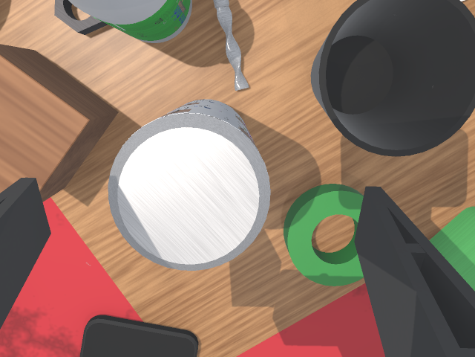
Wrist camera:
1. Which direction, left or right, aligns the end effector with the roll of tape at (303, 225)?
My answer: right.
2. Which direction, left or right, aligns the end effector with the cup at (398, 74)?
My answer: right.
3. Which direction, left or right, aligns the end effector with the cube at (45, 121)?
My answer: left.
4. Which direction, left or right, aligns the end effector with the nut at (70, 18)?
My answer: left.
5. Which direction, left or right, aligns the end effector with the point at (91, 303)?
My answer: left.
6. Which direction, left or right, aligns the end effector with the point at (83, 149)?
My answer: left.
